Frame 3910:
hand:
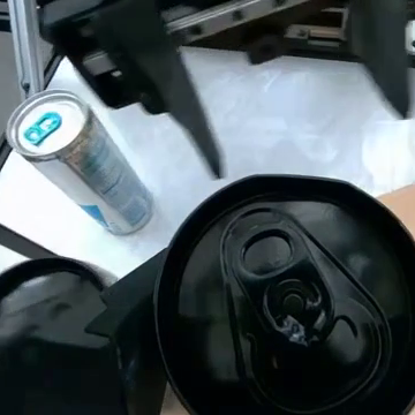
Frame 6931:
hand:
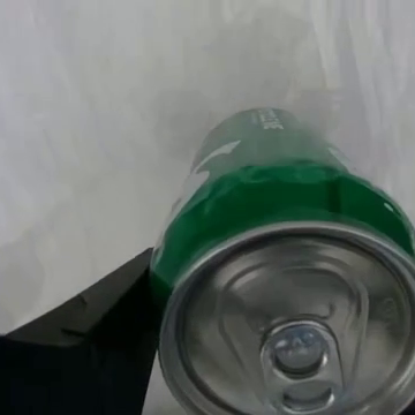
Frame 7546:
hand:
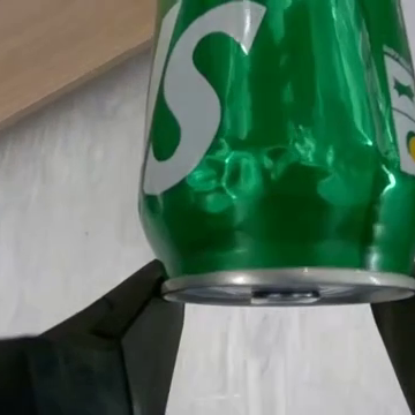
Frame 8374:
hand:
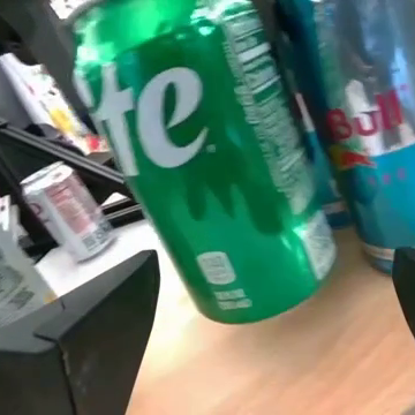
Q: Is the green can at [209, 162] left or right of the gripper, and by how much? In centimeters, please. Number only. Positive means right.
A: -2.0
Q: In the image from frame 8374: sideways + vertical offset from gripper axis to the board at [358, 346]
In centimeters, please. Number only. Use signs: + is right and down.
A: [3.7, 5.1]
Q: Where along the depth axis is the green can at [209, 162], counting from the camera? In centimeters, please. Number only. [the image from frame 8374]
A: 10.7
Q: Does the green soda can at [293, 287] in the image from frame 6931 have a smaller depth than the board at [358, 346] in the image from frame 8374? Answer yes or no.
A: Yes
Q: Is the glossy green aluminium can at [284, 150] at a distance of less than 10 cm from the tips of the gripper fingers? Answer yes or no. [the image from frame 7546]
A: Yes
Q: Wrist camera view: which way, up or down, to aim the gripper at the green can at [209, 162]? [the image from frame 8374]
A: up
